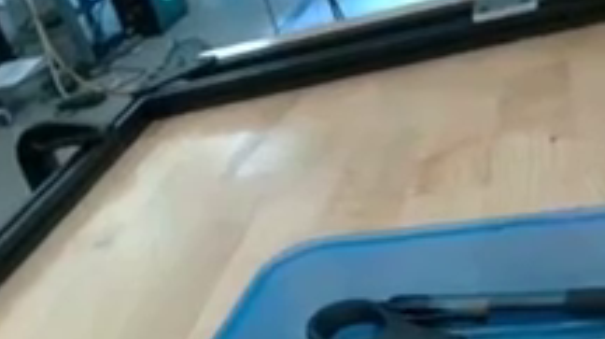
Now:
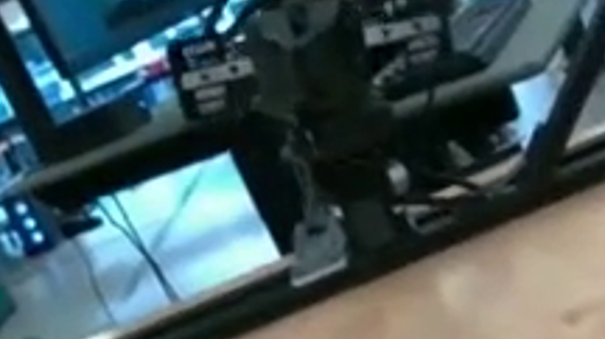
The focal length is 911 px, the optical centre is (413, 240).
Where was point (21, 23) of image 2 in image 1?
out of view
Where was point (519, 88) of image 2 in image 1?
out of view
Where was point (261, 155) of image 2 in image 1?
out of view
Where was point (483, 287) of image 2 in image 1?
out of view
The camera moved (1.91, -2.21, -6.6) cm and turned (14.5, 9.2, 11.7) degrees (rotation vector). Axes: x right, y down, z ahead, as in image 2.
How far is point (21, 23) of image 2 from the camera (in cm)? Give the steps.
In image 1: out of view, so can't triangulate
Depth ~ 123.4 cm
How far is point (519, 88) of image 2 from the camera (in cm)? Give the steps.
In image 1: out of view, so can't triangulate
Depth ~ 103.4 cm
